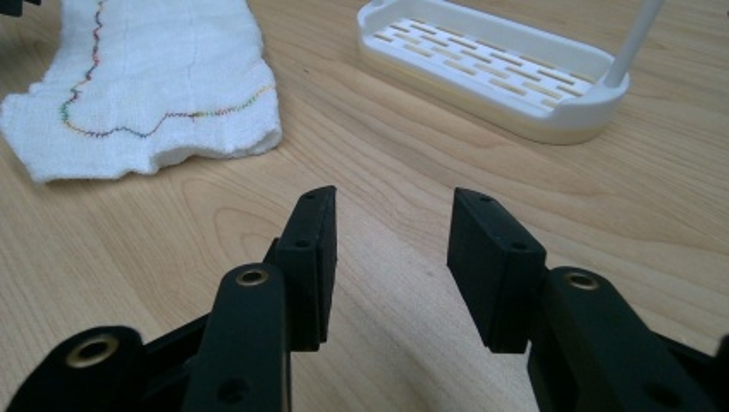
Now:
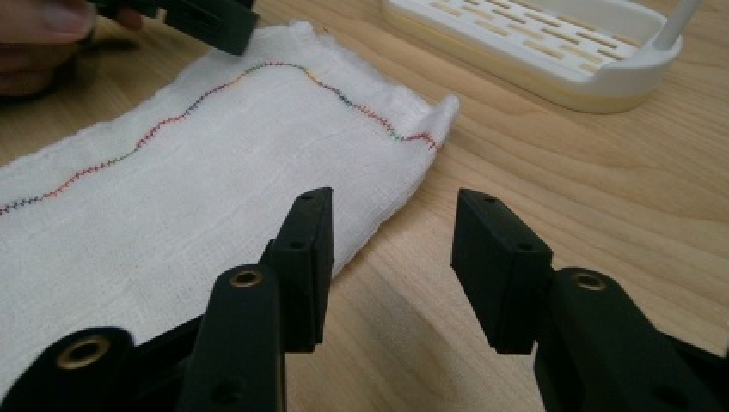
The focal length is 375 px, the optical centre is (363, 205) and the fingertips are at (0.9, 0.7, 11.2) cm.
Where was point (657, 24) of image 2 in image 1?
[606, 63]
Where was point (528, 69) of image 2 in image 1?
[494, 105]
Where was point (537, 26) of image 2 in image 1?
[501, 65]
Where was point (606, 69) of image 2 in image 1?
[563, 105]
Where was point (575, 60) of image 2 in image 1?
[536, 97]
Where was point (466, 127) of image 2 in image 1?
[439, 161]
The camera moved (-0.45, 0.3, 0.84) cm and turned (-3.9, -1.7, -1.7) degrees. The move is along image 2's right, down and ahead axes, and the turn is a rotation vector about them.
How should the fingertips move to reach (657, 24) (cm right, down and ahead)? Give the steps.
Match in image 1: (606, 63)
Lens distortion: small
Without the rotation = (606, 63) rotated by (3.9, 1.7, 1.7) degrees = (634, 38)
Parallax in x = 634 − 657 = -23 px
Pixels from centre = 634 − 363 = 271 px
Depth = (focal length × move right − pixels from centre × move ahead) / parallax = (375 × (-0.45) − 271 × 0.84) / (-23) = (-168.75 − 227.64) / (-23) = -396.39 / (-23) = 17.2 cm
Right of the camera = (x − centre x) × depth / focal length = (657 − 363) × 17.2 / 375 = 13.5 cm
Down from the camera = (y − centre y) × depth / focal length = (24 − 205) × 17.2 / 375 = -8.3 cm
Offset = (right, down, depth) − fingertips = (13.5, -8.3, 17.2) − (0.9, 0.7, 11.2) = (12.6, -9.0, 6.0) cm
Between the fingers? no
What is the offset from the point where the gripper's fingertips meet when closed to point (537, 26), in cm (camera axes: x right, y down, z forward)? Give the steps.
Match in image 1: (501, 65)
Lens distortion: small
Without the rotation = (501, 65) rotated by (3.9, 1.7, 1.7) degrees = (523, 38)
Parallax in x = 523 − 537 = -14 px
Pixels from centre = 523 − 363 = 160 px
Depth = (focal length × move right − pixels from centre × move ahead) / parallax = (375 × (-0.45) − 160 × 0.84) / (-14) = (-168.75 − 134.4) / (-14) = -303.15 / (-14) = 21.7 cm
Right of the camera = (x − centre x) × depth / focal length = (537 − 363) × 21.7 / 375 = 10.1 cm
Down from the camera = (y − centre y) × depth / focal length = (26 − 205) × 21.7 / 375 = -10.4 cm
Offset = (right, down, depth) − fingertips = (10.1, -10.4, 21.7) − (0.9, 0.7, 11.2) = (9.2, -11.1, 10.5) cm
Between the fingers? no
